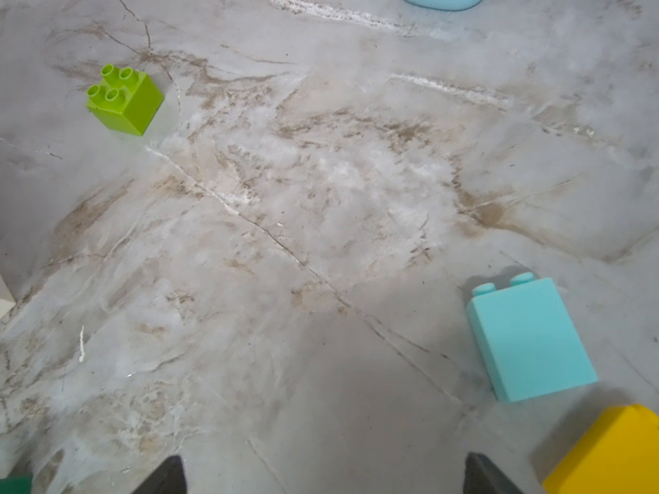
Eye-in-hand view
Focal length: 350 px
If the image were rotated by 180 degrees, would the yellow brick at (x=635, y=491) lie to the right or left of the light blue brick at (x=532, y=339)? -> Left
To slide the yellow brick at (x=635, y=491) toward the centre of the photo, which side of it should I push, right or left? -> Right
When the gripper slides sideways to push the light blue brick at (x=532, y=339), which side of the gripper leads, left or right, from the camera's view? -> Right
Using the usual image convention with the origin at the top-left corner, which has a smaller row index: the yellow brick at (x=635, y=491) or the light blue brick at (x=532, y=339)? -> The light blue brick
